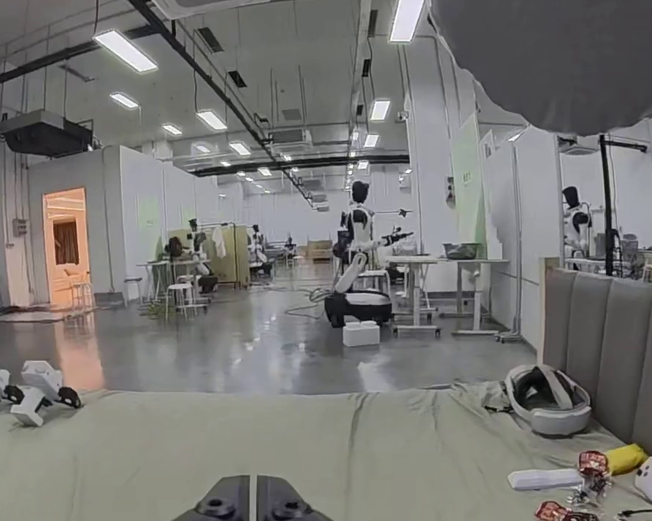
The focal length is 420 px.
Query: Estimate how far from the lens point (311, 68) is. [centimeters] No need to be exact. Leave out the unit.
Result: 791
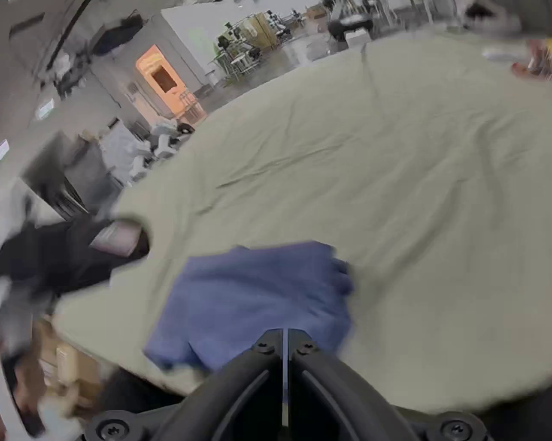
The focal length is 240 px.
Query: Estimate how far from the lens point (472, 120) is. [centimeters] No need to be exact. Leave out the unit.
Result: 26
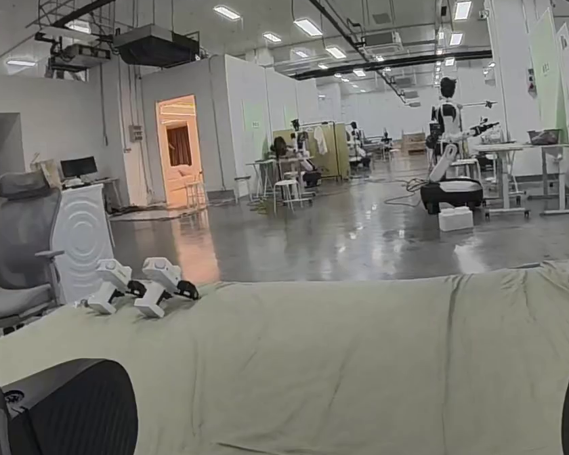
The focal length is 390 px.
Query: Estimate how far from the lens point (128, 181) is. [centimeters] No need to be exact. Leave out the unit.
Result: 756
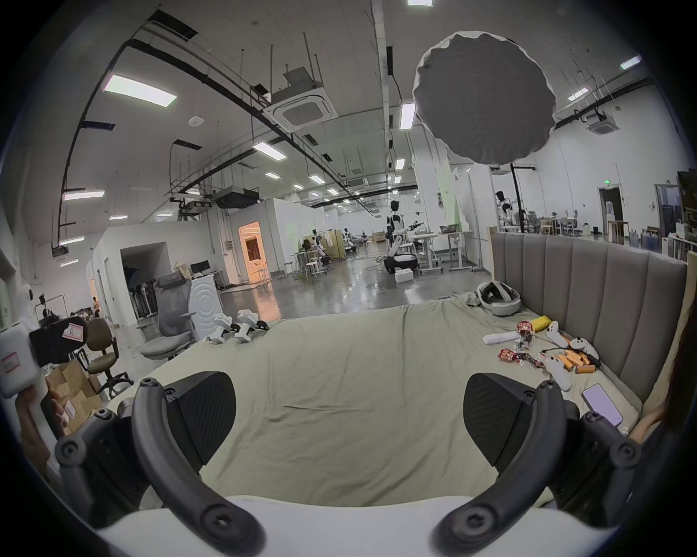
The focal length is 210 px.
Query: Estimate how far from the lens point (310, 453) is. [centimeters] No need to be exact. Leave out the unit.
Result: 36
